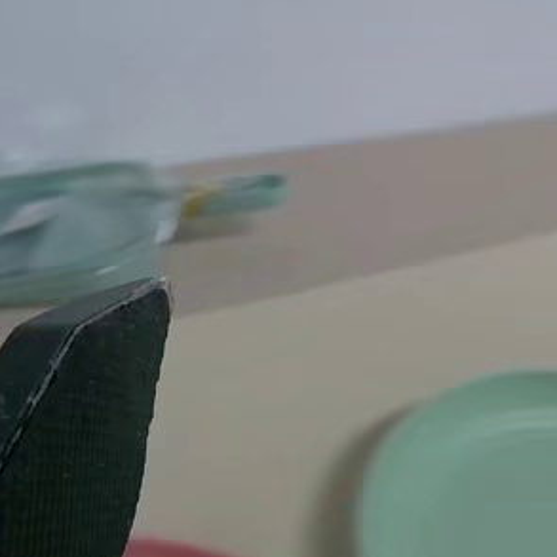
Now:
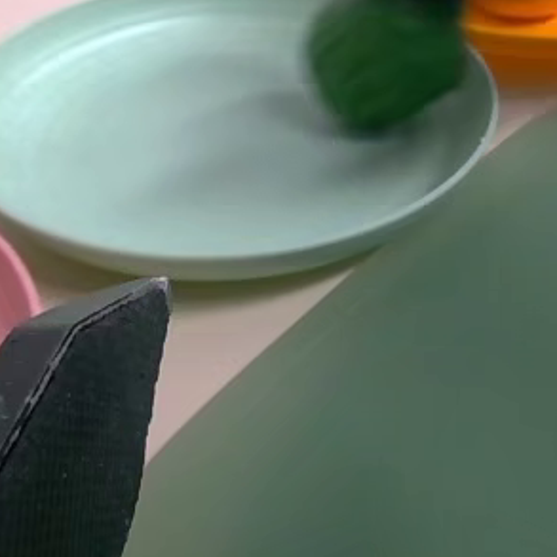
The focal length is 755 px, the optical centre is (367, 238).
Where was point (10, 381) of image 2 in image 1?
on the gripper
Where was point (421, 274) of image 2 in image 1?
out of view
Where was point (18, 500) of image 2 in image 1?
on the gripper
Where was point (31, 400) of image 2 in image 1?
on the gripper
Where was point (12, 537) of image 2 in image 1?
on the gripper
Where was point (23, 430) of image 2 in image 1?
on the gripper
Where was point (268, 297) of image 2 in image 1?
out of view
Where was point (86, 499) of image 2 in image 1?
on the gripper
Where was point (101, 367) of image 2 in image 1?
on the gripper
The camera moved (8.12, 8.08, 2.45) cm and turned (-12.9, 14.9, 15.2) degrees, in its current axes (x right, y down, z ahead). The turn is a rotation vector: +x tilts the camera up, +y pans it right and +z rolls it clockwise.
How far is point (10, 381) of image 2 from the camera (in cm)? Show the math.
Match in image 1: it moves with the camera, so can't triangulate
Estimated depth ≈ 6.9 cm
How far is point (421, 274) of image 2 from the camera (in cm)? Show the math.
Match in image 1: out of view, so can't triangulate
Estimated depth ≈ 23.5 cm
